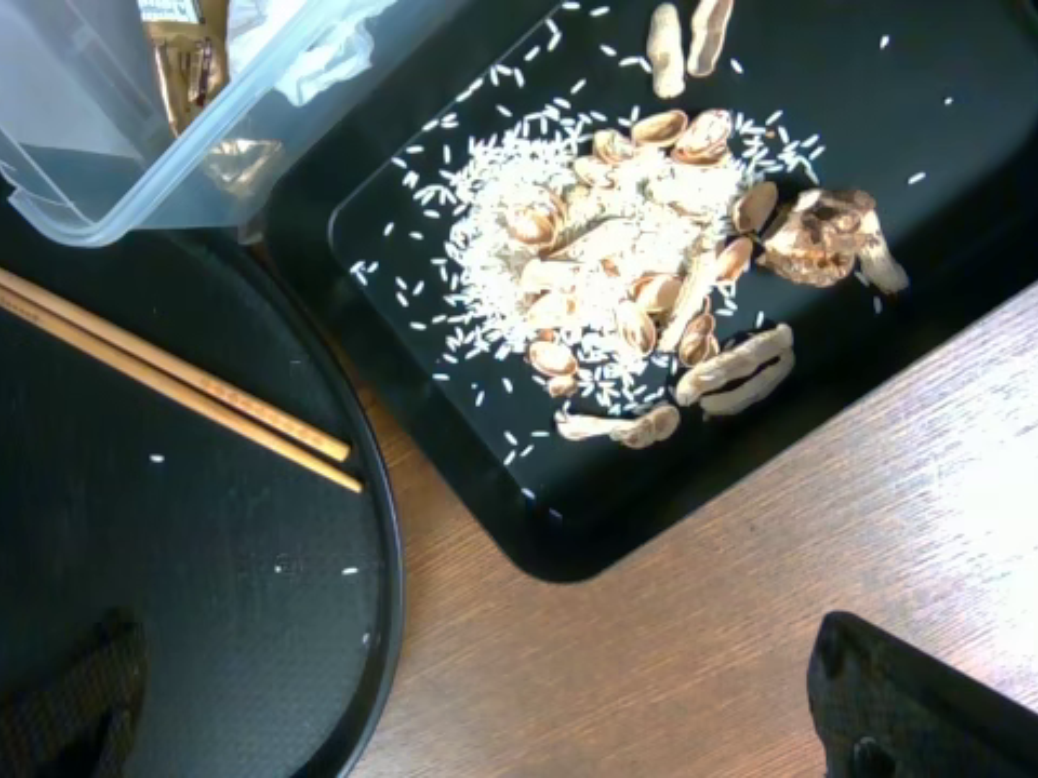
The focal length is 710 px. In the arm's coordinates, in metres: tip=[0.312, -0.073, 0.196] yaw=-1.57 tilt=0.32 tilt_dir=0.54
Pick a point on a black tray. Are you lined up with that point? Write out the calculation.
Black tray: pixel (1006, 143)
Spot straight below the gripper: (558, 398)
Offset right in the image ≈ 0.157 m
Offset up in the image ≈ 0.097 m
Image right, in the arm's axes = (cos(yaw), sin(yaw)) = (cos(-1.57), sin(-1.57)) = (0.001, -1.000)
Image up, in the arm's axes = (-sin(yaw), cos(yaw)) = (1.000, 0.001)
Move = offset right × image right + offset up × image up = 0.157 × (0.001, -1.000) + 0.097 × (1.000, 0.001) = (0.097, -0.157) m
Goal = tip + move = (0.312, -0.073) + (0.097, -0.157) = (0.409, -0.230) m
Length of the move = √(0.097² + (-0.157)²) = 0.185 m
Lined up (within 0.02 m)? 0.185 ≥ 0.02, so no
